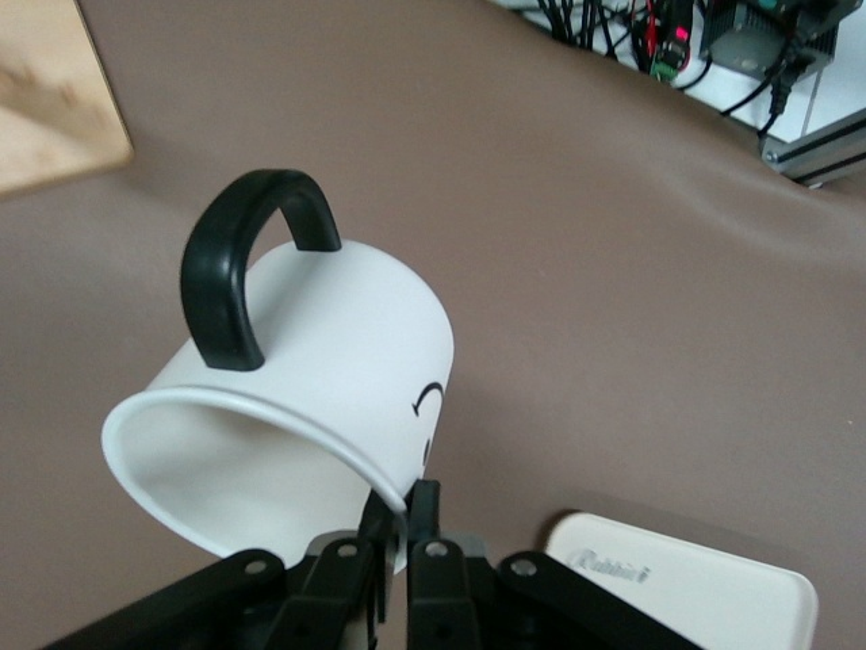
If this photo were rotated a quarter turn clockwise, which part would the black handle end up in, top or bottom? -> top
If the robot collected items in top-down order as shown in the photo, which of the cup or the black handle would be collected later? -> the cup
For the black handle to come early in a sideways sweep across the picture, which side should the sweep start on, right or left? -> left
